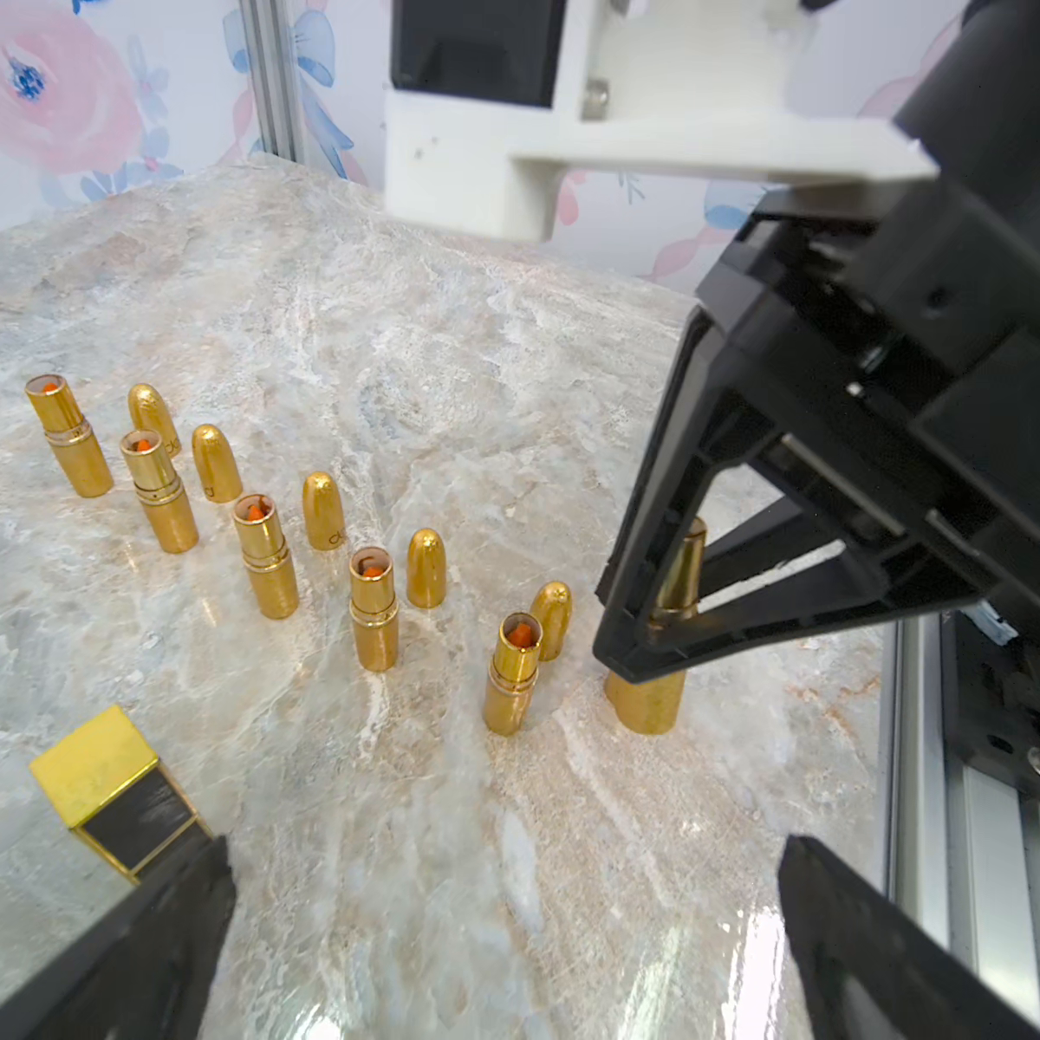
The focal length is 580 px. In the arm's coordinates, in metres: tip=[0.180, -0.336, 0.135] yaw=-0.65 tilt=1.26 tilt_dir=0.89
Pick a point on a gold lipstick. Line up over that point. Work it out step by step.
Gold lipstick: at (76, 449)
Where the gripper would land: (473, 1004)
Gap right in the picture ~ -0.206 m
Gap up in the picture ~ 0.201 m
Picture right, in the arm's axes = (cos(yaw), sin(yaw)) = (cos(-0.65), sin(-0.65)) = (0.796, -0.605)
Picture up, in the arm's axes = (-sin(yaw), cos(yaw)) = (0.605, 0.796)
Move = gap right * picture right + gap up * picture up = -0.206 * (0.796, -0.605) + 0.201 * (0.605, 0.796) = (-0.042, 0.285) m
Goal = tip + move = (0.180, -0.336) + (-0.042, 0.285) = (0.138, -0.051) m
Length of the move = sqrt((-0.042)**2 + 0.285**2) = 0.288 m
Lined up already (within 0.02 m)? 0.288 >= 0.02, so no
